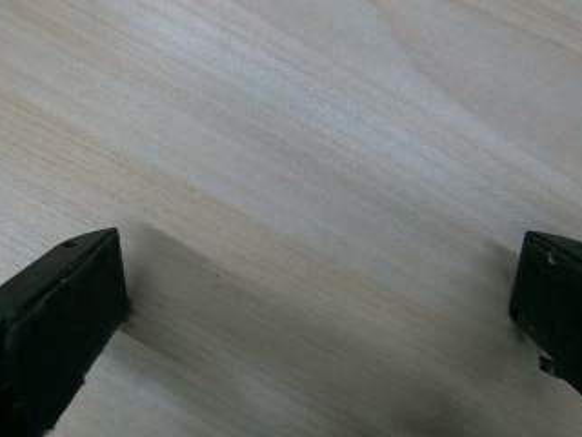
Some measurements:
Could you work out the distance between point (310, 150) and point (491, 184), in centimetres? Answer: 4.6 cm.
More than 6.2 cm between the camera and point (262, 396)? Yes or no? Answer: Yes.
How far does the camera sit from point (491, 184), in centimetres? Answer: 9.9 cm.
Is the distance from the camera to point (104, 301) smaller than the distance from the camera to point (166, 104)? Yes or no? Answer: Yes.
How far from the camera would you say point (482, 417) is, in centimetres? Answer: 9.5 cm.
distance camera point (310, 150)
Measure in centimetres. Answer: 9.9 cm.
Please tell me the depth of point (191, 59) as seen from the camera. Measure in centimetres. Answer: 10.1 cm.
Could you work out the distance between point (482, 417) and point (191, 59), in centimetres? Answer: 11.4 cm.
